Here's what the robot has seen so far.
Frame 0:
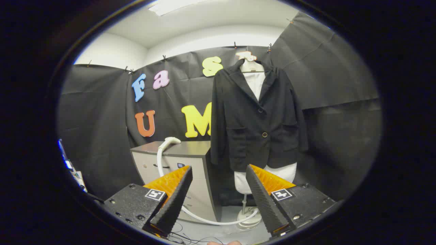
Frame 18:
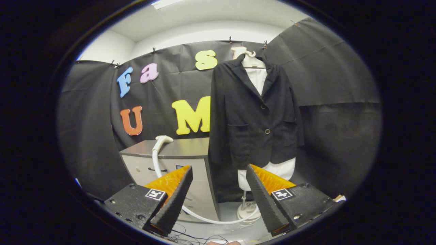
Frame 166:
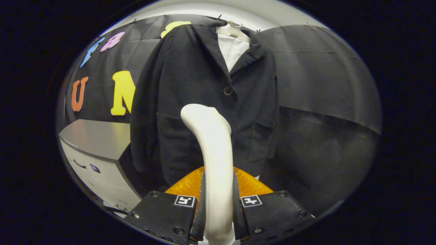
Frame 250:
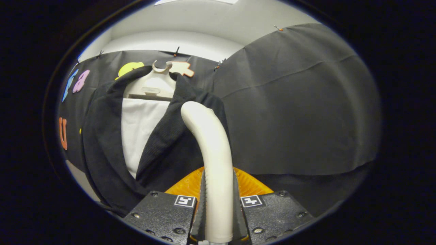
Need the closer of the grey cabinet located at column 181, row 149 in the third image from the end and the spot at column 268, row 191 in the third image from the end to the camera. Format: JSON {"estimate": "spot at column 268, row 191 in the third image from the end"}
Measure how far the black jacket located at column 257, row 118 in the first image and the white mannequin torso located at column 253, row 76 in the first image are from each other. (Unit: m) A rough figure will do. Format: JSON {"estimate_m": 0.25}
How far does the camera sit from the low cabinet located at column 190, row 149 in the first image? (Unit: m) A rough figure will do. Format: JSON {"estimate_m": 0.58}
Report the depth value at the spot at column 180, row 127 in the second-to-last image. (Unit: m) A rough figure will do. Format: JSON {"estimate_m": 0.23}
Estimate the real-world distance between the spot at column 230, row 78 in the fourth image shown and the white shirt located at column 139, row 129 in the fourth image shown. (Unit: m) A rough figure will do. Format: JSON {"estimate_m": 0.53}
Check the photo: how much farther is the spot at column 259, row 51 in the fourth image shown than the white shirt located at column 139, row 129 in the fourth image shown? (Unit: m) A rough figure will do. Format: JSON {"estimate_m": 0.22}
